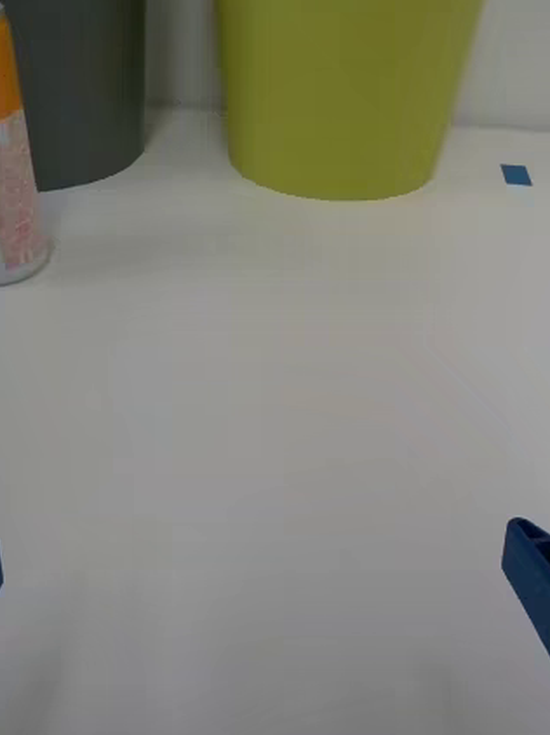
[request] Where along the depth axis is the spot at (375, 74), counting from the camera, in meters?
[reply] 0.412 m.
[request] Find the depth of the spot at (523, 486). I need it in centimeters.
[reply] It's 26.8 cm away.
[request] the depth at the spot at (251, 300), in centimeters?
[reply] It's roughly 36.4 cm from the lens.
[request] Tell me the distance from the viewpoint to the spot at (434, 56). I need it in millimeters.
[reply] Maybe 419 mm.
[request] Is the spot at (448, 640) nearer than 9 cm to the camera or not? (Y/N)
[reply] N
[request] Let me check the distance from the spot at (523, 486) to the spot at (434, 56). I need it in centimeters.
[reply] Around 28.2 cm.
